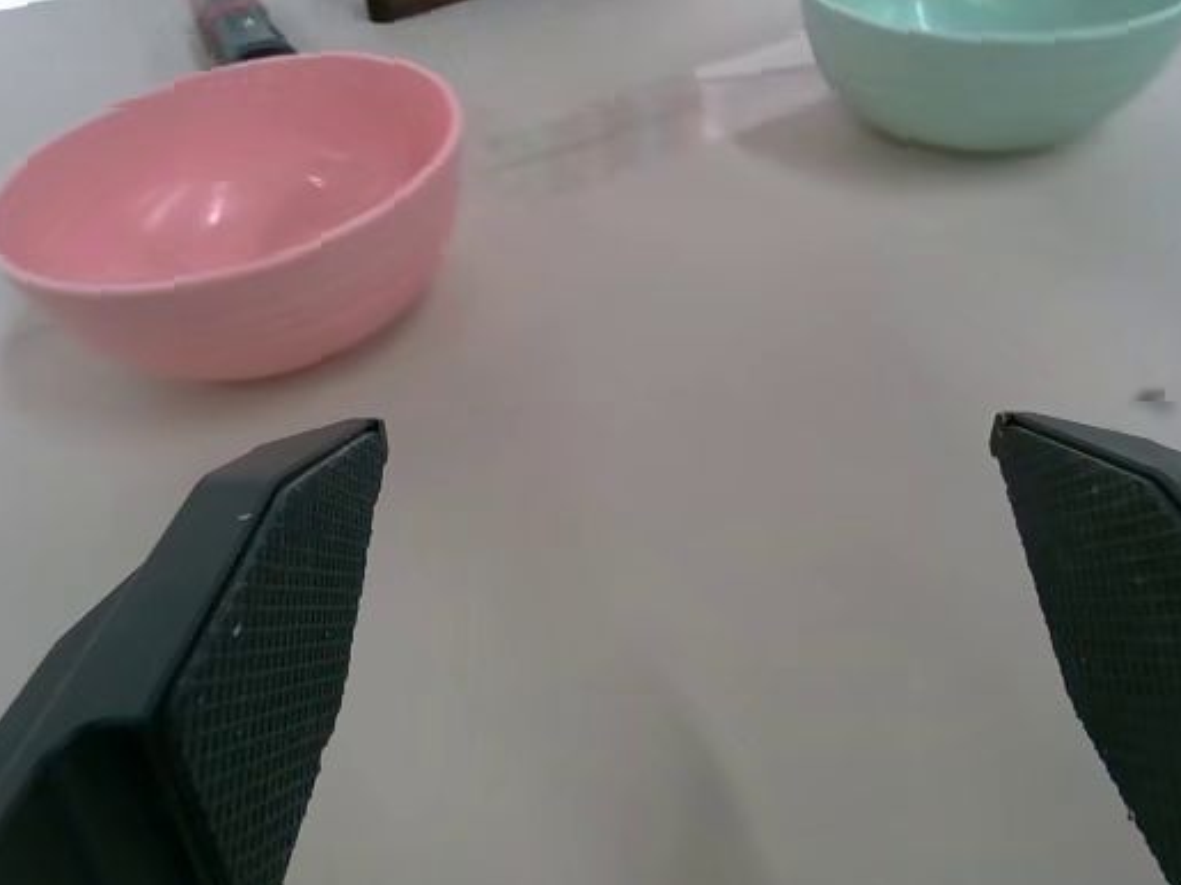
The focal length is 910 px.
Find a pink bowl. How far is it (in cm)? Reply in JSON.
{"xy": [235, 225], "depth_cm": 32.1}
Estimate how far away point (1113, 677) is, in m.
0.08
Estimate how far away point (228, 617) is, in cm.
6.3
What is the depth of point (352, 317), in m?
0.25
